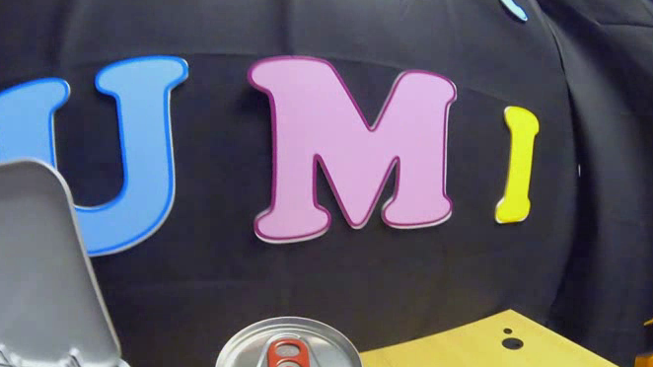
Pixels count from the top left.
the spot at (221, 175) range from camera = 432 mm
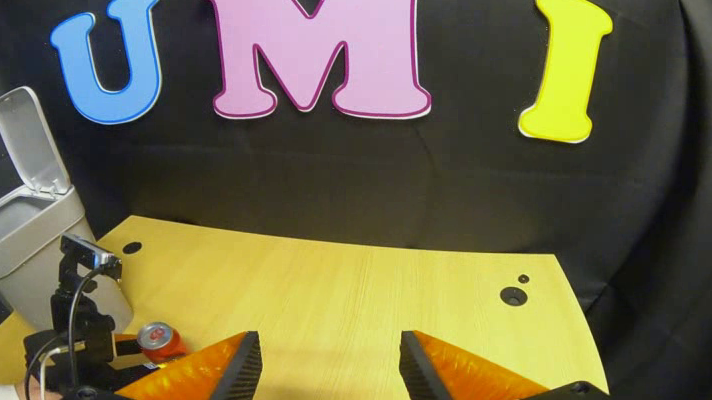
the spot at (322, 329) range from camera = 462 mm
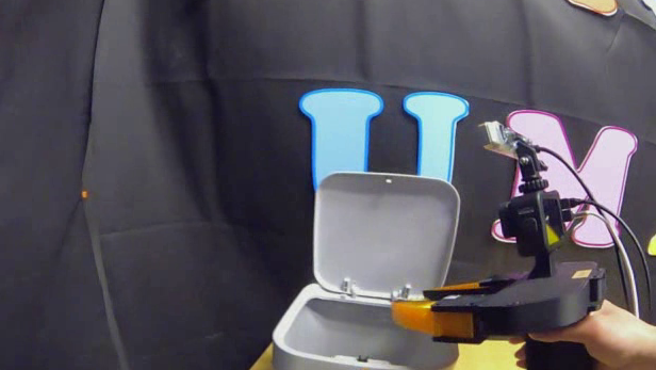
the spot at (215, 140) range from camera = 746 mm
